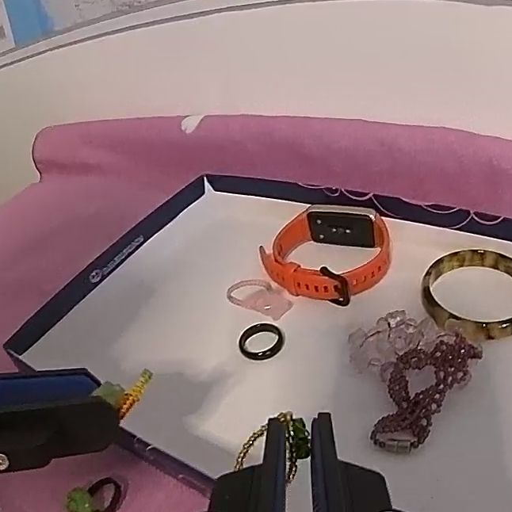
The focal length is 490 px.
Does the width of the orange watch exceed 2 inches?
Yep
How far away does the orange watch sit from the point where this was shot?
11.0 inches or so.
